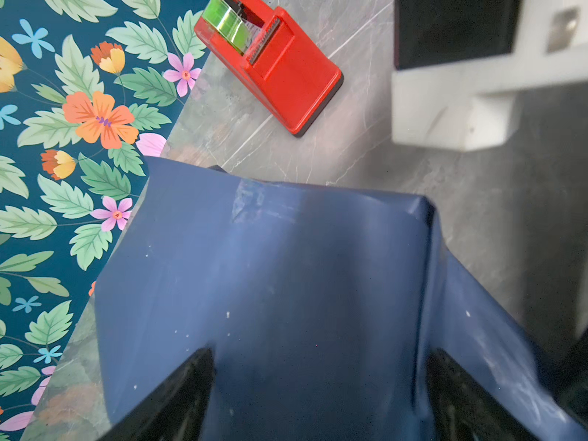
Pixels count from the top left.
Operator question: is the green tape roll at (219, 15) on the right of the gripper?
no

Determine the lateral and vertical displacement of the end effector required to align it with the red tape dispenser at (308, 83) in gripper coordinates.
0.4in left, 3.7in up

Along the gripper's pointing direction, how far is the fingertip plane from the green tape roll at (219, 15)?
7.7in

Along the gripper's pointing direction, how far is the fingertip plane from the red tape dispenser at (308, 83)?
6.1in

